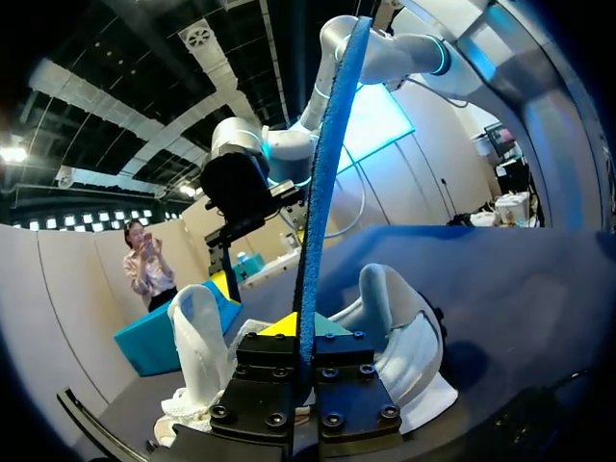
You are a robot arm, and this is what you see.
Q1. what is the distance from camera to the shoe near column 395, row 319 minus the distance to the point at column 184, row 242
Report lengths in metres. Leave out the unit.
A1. -2.39

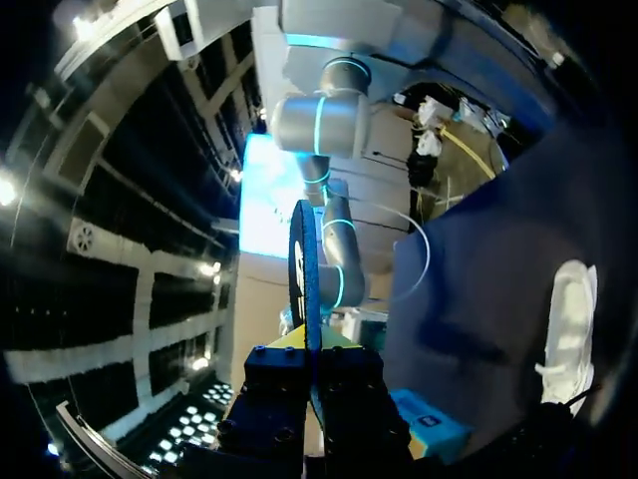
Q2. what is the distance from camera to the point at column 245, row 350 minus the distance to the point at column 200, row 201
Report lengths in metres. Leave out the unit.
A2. -2.87

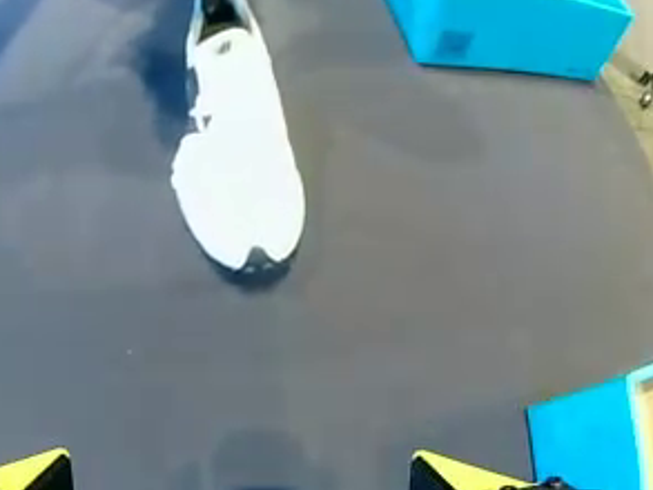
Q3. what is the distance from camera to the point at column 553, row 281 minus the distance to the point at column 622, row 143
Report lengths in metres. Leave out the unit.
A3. -0.11

